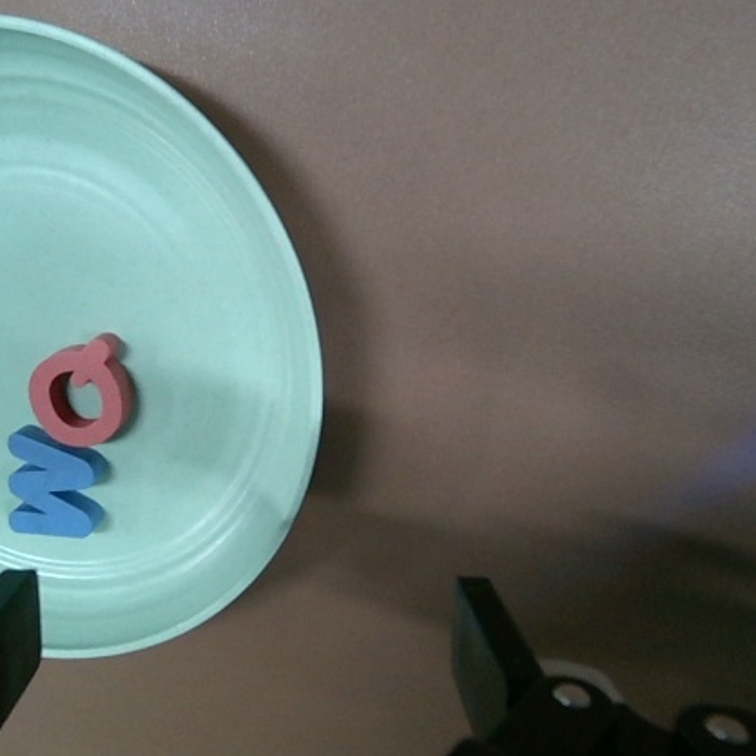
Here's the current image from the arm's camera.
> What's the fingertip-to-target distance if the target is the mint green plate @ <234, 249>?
9.9cm.
